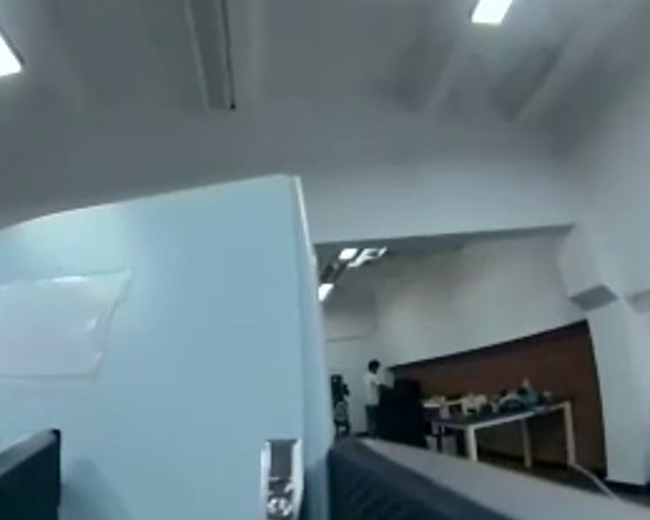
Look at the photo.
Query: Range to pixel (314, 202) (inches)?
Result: 113.9 inches
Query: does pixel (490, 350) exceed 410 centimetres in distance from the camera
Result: yes
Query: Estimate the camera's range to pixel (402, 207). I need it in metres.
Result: 3.018 metres
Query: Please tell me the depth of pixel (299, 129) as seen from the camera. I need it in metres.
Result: 3.100 metres
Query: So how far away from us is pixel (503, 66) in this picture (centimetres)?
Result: 320.1 centimetres
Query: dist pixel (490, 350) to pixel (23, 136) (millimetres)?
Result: 5976 millimetres
